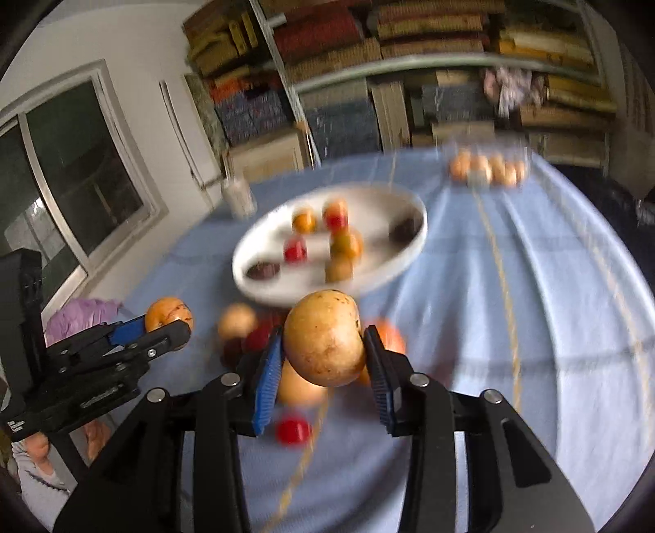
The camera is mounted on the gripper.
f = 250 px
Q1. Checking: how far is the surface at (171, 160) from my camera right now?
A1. 1.218m

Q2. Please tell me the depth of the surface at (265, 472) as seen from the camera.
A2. 0.140m

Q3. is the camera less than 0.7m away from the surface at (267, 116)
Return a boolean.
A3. False

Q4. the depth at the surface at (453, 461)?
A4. 0.040m

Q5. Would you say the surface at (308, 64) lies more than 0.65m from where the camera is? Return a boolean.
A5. True

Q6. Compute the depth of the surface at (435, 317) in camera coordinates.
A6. 0.208m

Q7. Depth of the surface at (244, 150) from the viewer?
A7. 1.406m

